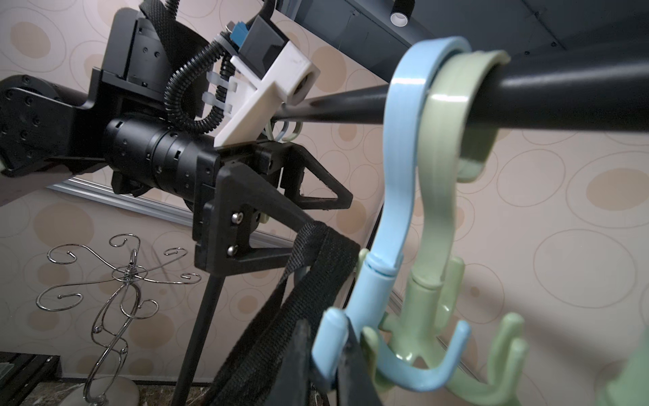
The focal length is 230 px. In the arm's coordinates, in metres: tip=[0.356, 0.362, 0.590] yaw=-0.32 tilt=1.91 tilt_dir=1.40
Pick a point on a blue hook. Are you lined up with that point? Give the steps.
Blue hook: pixel (400, 175)
Spot straight below the gripper: (324, 330)
Gap right in the image ≈ -0.002 m
Gap up in the image ≈ -0.017 m, after correcting for the viewing angle (in raw pixels, the point is above the landing spot)
Image right, in the arm's axes = (cos(yaw), sin(yaw)) = (cos(-0.32), sin(-0.32)) = (0.949, -0.315)
Image up, in the arm's axes = (-sin(yaw), cos(yaw)) = (0.315, 0.949)
Move = gap right × image right + gap up × image up = -0.002 × (0.949, -0.315) + (-0.017) × (0.315, 0.949) = (-0.007, -0.016) m
Target = tip + move = (0.356, 0.362) + (-0.007, -0.016) = (0.349, 0.346) m
Distance to move = √((-0.007)² + (-0.016)²) = 0.017 m
Lined up (within 0.02 m)? 0.017 < 0.02, so yes
